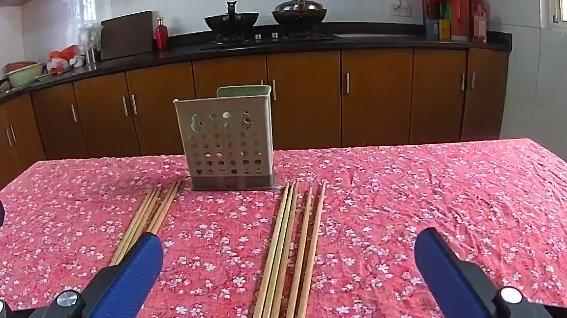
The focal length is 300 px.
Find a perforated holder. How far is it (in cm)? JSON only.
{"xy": [225, 131], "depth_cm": 41.3}
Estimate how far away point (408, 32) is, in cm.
201.0
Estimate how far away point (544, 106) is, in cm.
130.4
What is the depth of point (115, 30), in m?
1.773
